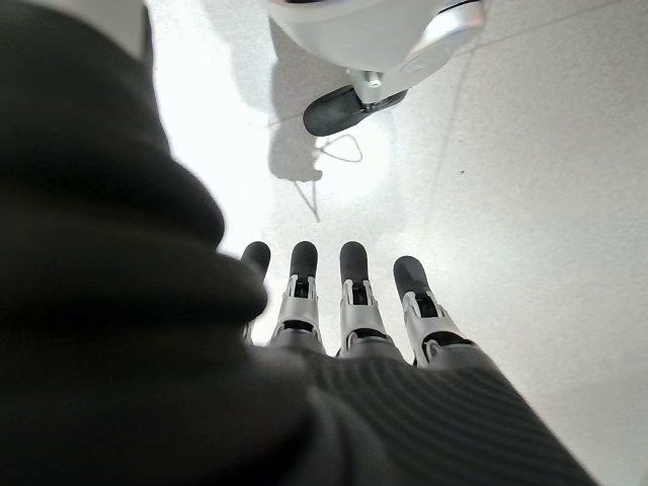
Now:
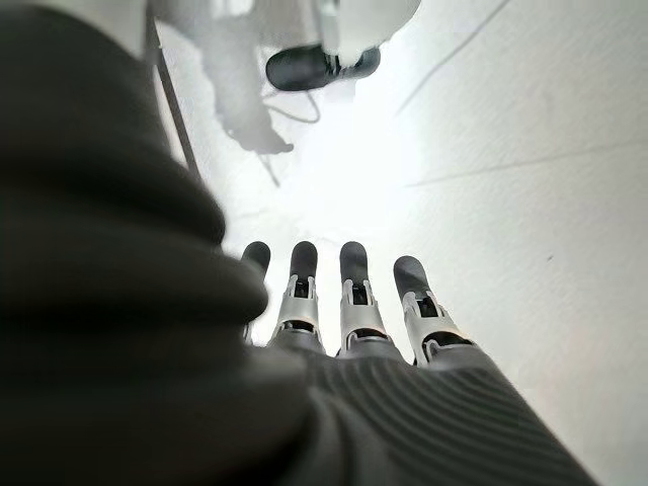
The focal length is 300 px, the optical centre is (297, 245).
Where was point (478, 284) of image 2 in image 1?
[399, 207]
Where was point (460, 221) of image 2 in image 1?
[364, 143]
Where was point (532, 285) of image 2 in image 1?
[457, 200]
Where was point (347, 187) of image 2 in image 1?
[245, 125]
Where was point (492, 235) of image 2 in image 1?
[401, 153]
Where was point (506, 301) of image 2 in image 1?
[434, 222]
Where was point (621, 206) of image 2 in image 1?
[537, 98]
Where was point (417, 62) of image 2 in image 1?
out of view
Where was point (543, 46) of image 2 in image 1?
out of view
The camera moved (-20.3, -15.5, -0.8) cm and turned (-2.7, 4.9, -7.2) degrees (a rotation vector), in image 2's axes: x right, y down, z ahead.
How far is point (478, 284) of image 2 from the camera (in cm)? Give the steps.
Match in image 1: (399, 207)
Lens distortion: small
With the camera's turn undone = (399, 207) rotated by (2.7, -4.9, 7.2) degrees = (376, 205)
Disparity in x = 376 - 478 = -102 px
Pixels from centre = 376 - 297 = 79 px
Depth = (focal length * move right - pixels from centre * move ahead) / disparity = (300 * (-20.3) - 79 * (-0.8)) / (-102) = (-6090 - (-63.2)) / (-102) = -6026.8 / (-102) = 59.1 cm
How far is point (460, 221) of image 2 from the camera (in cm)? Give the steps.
Match in image 1: (364, 143)
Lens distortion: small
With the camera's turn undone = (364, 143) rotated by (2.7, -4.9, 7.2) degrees = (351, 137)
Disparity in x = 351 - 460 = -109 px
Pixels from centre = 351 - 297 = 54 px
Depth = (focal length * move right - pixels from centre * move ahead) / disparity = (300 * (-20.3) - 54 * (-0.8)) / (-109) = (-6090 - (-43.2)) / (-109) = -6046.8 / (-109) = 55.5 cm
